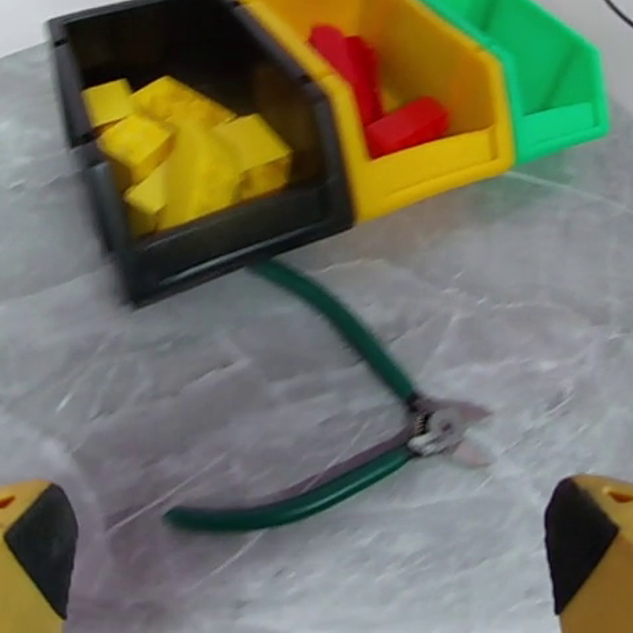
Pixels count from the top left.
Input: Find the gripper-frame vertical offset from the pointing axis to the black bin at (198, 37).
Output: The up/down move of the end effector in its own frame that lines it up with the black bin at (198, 37) is 4.5 cm up.
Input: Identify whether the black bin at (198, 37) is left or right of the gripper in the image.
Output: Left, as far as I can tell.
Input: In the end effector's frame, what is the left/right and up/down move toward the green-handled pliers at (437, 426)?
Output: You'd move 5.4 cm to the right and 9.8 cm down.
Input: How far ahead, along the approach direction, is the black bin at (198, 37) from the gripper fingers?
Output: It's 31.0 cm.
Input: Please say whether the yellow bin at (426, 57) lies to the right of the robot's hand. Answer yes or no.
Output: yes
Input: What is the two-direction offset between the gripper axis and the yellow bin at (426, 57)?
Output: To line the gripper up with the yellow bin at (426, 57) in its own frame, it should move 7.5 cm to the right and 3.1 cm up.
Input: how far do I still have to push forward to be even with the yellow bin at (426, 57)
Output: Roughly 31.5 cm.
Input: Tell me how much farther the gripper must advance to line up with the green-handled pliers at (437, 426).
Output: Looks like 11.5 cm.
